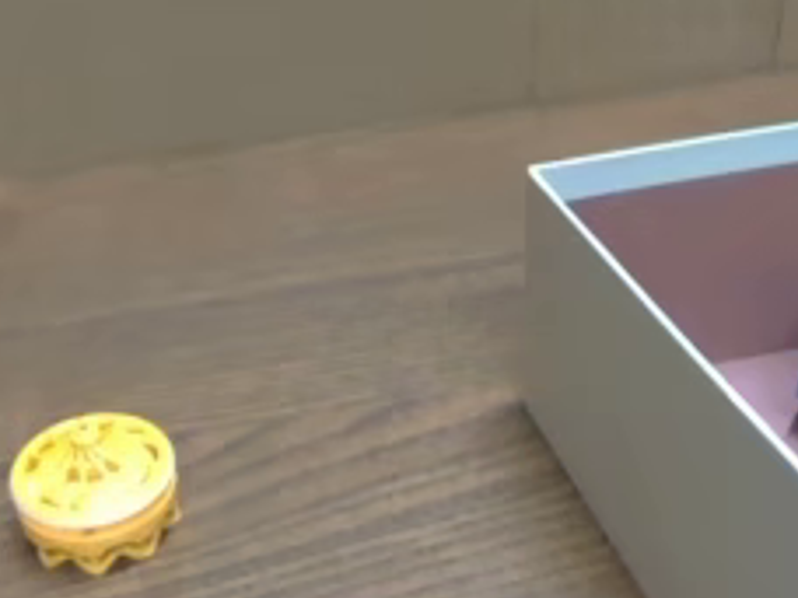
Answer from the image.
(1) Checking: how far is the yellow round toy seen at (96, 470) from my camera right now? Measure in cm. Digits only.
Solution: 34.8
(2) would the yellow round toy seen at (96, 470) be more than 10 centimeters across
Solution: no
